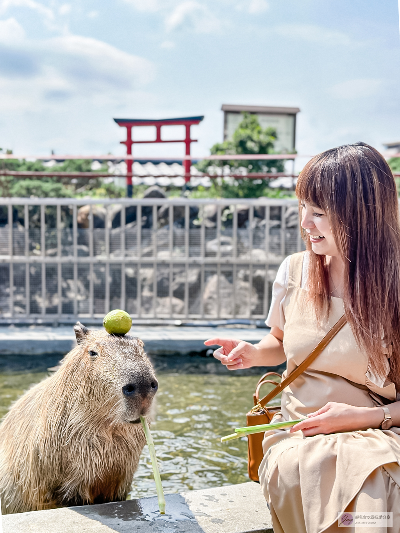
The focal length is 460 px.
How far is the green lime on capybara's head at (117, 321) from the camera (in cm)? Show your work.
Edge pixels: (103, 321), (131, 321)
Actual size ≈ 11.8 cm
Apparent size = 131 - 103 = 28 px
Distance = focal length × actual size / apparent size = 460 × 11.8 / 28 = 193.9 cm
